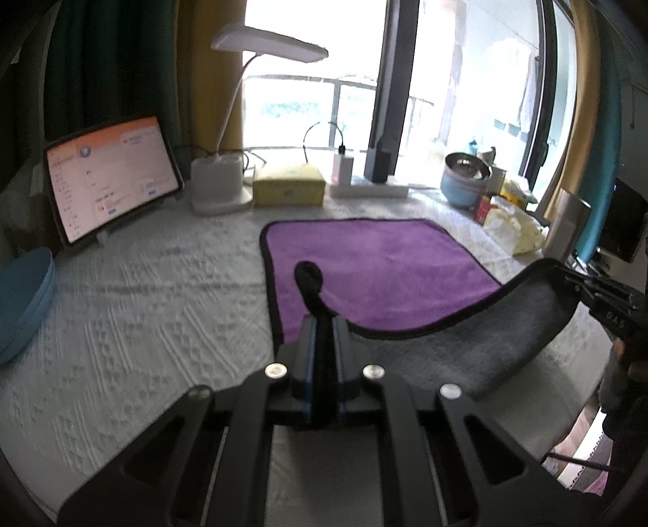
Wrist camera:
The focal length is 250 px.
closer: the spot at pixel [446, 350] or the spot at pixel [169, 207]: The spot at pixel [446, 350]
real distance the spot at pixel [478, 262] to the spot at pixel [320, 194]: 28 cm
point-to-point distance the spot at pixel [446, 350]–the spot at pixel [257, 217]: 31 cm
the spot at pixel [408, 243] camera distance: 34 cm
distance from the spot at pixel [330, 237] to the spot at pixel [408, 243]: 12 cm
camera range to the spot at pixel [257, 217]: 37 cm
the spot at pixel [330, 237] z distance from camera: 33 cm
